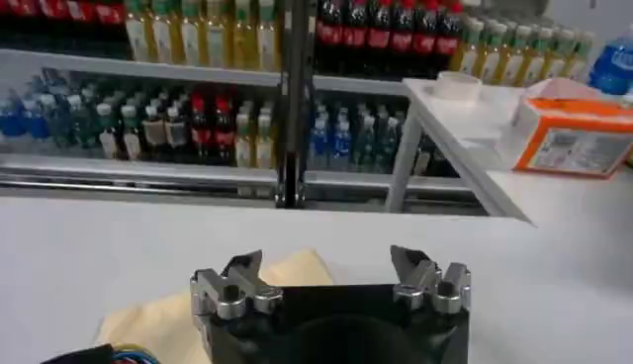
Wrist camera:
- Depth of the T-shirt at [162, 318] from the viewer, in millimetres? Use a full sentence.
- The camera's distance to the T-shirt at [162, 318] comes out to 228 millimetres.
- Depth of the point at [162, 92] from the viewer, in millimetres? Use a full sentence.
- The camera's distance to the point at [162, 92] comes out to 1150 millimetres.
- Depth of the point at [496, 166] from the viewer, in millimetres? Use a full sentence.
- The camera's distance to the point at [496, 166] comes out to 483 millimetres.
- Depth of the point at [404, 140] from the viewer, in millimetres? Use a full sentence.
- The camera's distance to the point at [404, 140] comes out to 916 millimetres.
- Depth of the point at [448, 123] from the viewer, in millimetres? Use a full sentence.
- The camera's distance to the point at [448, 123] comes out to 615 millimetres.
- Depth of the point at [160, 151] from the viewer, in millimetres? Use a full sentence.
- The camera's distance to the point at [160, 151] comes out to 1112 millimetres.
